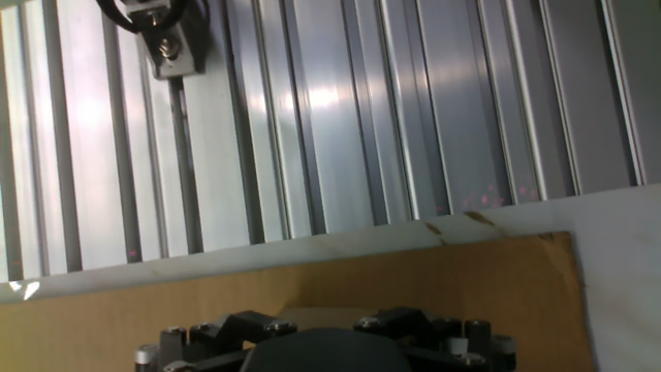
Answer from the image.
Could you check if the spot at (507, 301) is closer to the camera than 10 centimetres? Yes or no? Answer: No.
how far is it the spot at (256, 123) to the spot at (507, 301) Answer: About 18.2 centimetres.
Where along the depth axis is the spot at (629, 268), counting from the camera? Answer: Its depth is about 25.4 centimetres.
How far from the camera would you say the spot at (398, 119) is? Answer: 28.9 centimetres from the camera.
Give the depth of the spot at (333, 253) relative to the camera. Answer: I'd estimate 29.0 centimetres.
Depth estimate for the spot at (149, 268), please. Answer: Roughly 31.1 centimetres.
